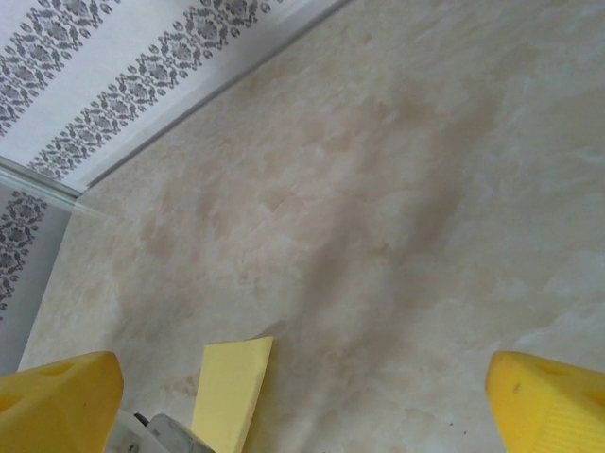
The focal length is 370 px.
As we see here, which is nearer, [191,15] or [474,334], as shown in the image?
[474,334]

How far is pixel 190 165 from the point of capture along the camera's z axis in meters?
0.554

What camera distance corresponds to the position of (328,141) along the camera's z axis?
1.261ft

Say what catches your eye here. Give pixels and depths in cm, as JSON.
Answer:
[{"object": "patterned wall", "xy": [114, 67], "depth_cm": 59.6}, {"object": "tabletop", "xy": [377, 189], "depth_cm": 32.0}, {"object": "yellow paper", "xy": [231, 392], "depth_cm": 33.1}]

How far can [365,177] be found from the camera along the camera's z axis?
0.334 metres

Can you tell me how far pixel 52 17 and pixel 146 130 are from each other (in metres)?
0.222

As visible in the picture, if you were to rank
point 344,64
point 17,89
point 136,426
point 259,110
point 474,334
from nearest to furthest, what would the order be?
point 136,426 → point 474,334 → point 344,64 → point 259,110 → point 17,89

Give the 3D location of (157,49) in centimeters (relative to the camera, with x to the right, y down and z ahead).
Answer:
(-22.4, -28.0, 56.9)

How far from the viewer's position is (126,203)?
0.654 m

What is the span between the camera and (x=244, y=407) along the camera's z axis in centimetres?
31.6

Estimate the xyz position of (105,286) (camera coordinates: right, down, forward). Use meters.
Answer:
(-0.306, 0.087, 0.572)

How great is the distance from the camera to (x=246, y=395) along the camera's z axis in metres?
0.319

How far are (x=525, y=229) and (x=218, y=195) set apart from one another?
0.345 m

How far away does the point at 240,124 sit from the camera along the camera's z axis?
1.671 feet

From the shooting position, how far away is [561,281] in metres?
0.212

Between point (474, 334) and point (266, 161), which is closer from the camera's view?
point (474, 334)

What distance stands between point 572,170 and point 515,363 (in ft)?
0.669

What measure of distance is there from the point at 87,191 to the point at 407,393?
0.826 m
